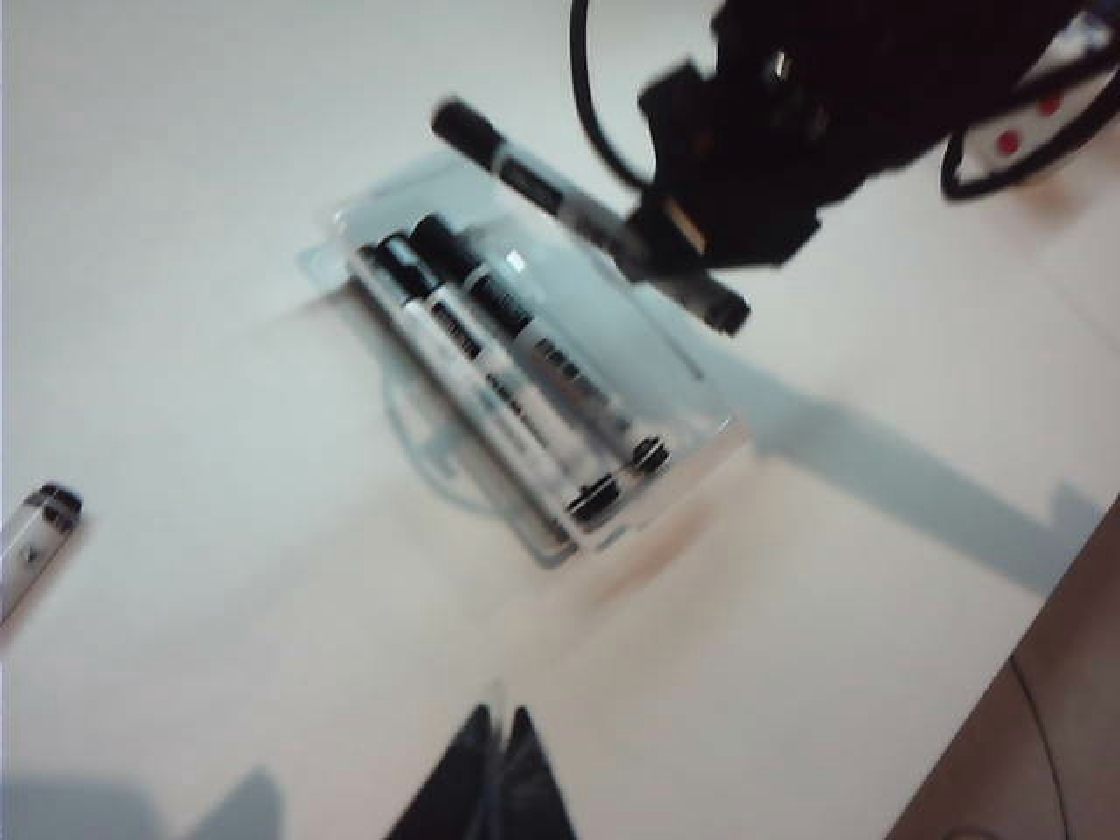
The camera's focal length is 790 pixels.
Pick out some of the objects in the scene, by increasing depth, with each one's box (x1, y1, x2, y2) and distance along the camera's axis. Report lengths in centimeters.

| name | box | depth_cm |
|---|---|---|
| white marker | [0, 483, 82, 623] | 23.8 |
| clear plastic tray | [304, 154, 747, 560] | 31.6 |
| white object with red dots | [964, 14, 1115, 177] | 55.5 |

